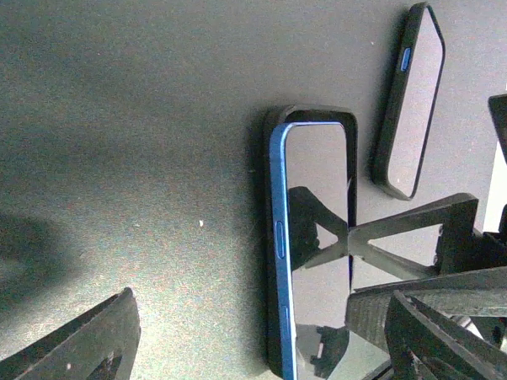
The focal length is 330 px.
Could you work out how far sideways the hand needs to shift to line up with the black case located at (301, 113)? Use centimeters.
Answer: right 1.9cm
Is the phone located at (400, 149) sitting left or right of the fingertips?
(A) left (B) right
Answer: B
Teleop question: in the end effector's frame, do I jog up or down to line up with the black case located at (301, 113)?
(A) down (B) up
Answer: B
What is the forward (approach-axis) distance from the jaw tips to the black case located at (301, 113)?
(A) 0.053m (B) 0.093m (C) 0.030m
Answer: B
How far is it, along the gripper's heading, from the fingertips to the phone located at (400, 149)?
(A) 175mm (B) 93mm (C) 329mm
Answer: A
